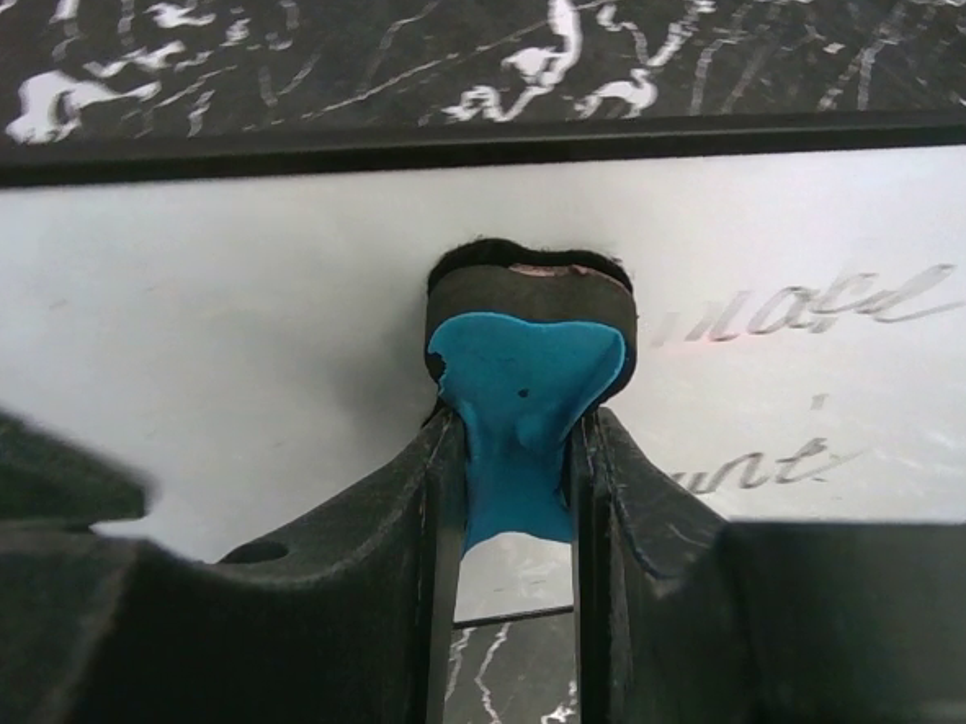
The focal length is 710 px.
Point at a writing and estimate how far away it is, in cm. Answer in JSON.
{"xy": [796, 308], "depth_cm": 15.6}
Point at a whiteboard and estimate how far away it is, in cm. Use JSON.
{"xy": [180, 316], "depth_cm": 12.8}
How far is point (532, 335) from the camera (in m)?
0.119
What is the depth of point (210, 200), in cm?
11.3
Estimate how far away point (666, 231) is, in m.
0.134
